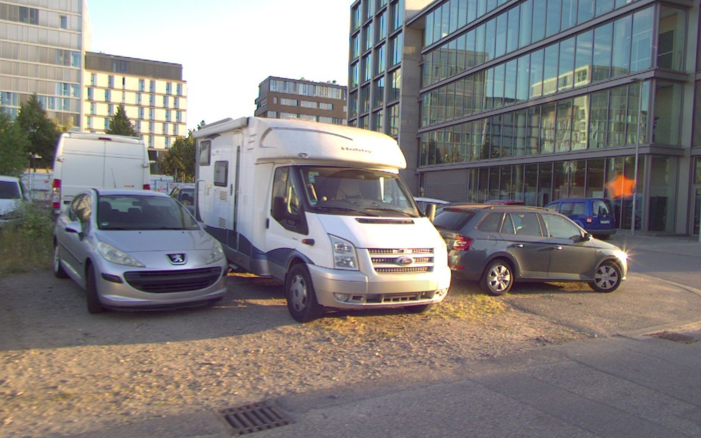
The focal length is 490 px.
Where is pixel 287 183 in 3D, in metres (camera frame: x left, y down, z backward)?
(0.89, -0.48, -6.96)

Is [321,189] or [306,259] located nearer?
[306,259]

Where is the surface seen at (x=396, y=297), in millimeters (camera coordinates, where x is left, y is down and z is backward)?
(-530, 881, -5831)

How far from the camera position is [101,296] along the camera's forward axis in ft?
18.1

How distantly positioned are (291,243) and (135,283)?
1.88 metres

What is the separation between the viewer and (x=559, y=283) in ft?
31.7

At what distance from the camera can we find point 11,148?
33948mm

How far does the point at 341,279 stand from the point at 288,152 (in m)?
1.89

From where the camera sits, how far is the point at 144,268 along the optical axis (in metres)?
5.87

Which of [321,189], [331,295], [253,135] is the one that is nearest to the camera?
[331,295]

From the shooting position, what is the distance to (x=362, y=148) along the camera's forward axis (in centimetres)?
686

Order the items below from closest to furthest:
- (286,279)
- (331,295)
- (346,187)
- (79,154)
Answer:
(331,295) → (286,279) → (346,187) → (79,154)

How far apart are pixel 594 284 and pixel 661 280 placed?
2.86 m

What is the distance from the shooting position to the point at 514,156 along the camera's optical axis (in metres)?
32.7

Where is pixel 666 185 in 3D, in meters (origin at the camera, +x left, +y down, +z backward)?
(-15.84, -1.62, -25.44)

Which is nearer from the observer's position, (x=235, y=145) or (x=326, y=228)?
(x=326, y=228)

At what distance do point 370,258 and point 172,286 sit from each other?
239 centimetres

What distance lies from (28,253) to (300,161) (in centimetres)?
599

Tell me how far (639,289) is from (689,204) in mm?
14812

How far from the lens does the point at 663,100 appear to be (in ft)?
85.0

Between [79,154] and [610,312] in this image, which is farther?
[79,154]

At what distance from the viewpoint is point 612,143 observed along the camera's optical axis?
25930 millimetres

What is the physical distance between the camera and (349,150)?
671cm
